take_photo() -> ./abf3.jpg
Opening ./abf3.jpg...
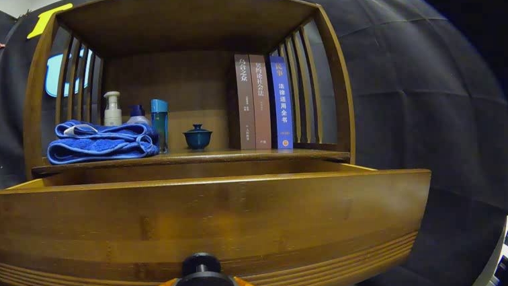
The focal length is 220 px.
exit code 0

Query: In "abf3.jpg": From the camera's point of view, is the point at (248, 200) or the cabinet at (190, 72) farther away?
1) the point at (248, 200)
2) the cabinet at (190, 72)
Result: 2
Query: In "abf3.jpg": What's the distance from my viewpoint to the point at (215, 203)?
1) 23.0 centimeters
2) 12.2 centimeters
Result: 2
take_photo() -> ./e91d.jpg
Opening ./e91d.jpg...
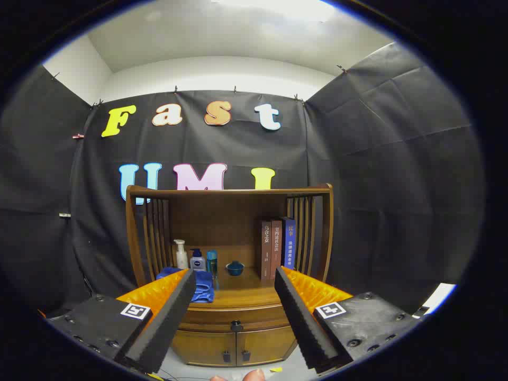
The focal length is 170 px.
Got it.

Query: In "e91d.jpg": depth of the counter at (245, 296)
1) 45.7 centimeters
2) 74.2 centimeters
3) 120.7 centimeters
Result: 1
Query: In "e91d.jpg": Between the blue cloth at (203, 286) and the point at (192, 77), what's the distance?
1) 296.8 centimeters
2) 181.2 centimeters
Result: 2
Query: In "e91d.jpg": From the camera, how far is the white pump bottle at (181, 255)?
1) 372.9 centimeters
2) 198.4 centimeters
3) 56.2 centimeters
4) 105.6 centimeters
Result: 3
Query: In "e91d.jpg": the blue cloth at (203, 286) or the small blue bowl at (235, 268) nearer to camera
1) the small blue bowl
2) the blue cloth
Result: 2
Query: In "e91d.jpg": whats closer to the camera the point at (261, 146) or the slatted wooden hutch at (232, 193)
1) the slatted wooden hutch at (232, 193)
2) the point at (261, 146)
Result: 1
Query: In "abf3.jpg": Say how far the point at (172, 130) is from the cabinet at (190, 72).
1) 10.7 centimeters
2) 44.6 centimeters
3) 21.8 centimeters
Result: 3
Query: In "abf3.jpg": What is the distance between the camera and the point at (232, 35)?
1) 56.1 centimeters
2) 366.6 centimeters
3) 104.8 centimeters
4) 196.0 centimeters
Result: 1
